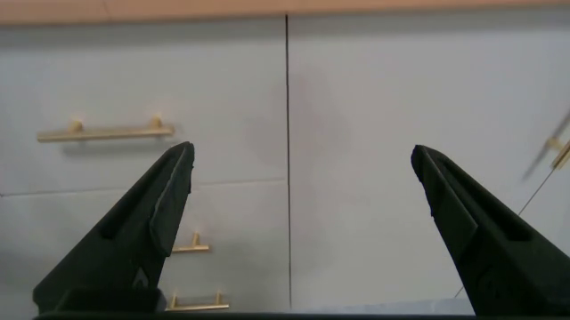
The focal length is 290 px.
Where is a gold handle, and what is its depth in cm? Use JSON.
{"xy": [157, 129], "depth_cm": 31.6}
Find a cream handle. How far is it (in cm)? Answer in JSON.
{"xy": [194, 247], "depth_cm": 47.8}
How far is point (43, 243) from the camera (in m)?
0.466
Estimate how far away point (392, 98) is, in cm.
34.2
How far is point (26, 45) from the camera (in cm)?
25.9
